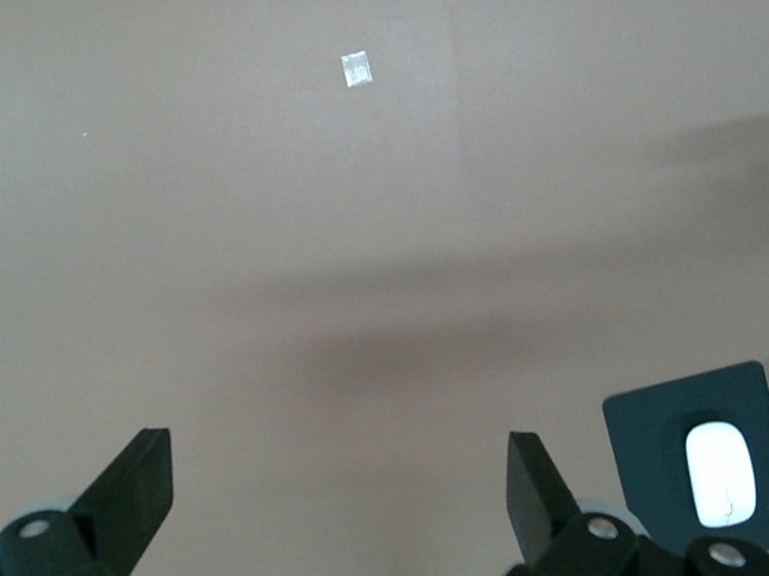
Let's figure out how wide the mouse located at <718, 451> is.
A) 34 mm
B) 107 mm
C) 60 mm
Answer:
C
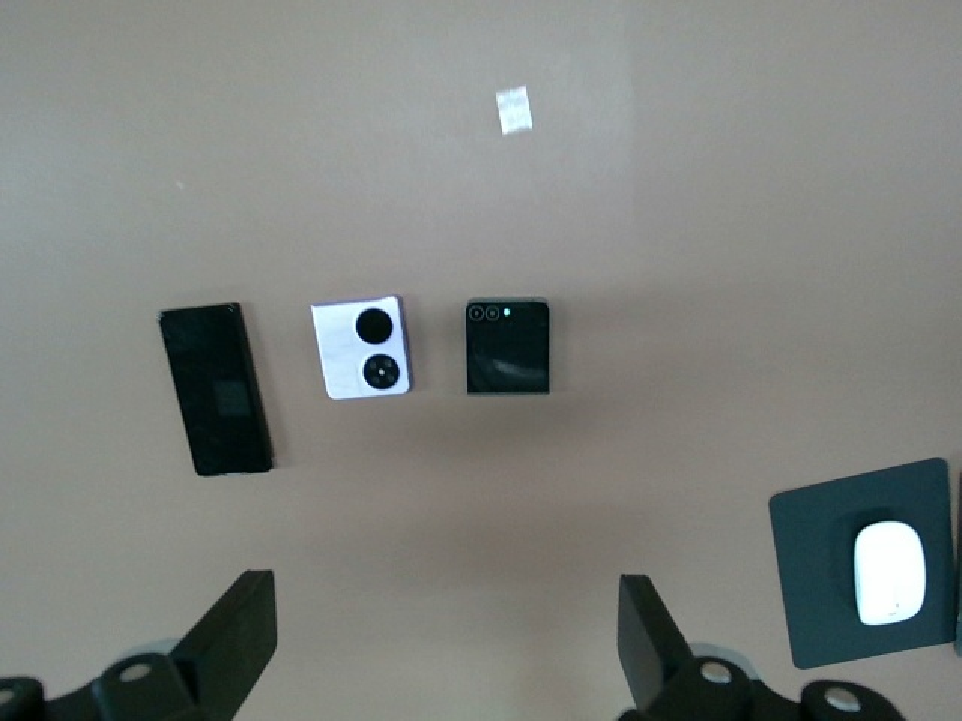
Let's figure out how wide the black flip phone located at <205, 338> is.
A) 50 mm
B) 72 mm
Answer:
B
